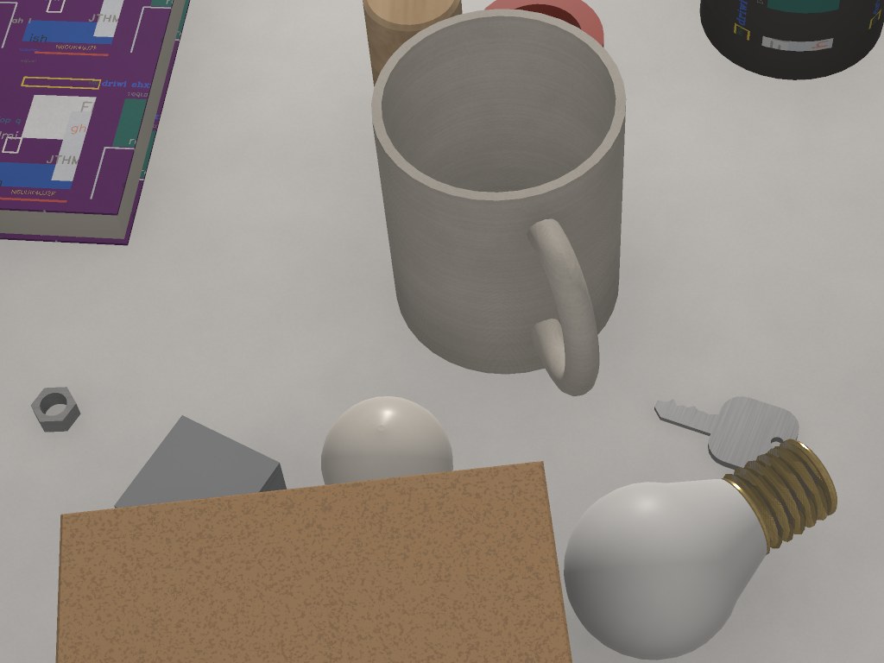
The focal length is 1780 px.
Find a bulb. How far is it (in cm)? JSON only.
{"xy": [687, 550], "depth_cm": 48.3}
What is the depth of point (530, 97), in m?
0.570
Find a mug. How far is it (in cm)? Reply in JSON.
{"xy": [498, 136], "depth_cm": 58.8}
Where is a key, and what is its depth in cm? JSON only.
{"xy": [735, 427], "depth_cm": 55.6}
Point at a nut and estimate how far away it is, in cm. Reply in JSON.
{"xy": [50, 400], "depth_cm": 57.7}
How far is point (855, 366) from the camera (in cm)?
56.9
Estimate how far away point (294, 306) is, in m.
0.596
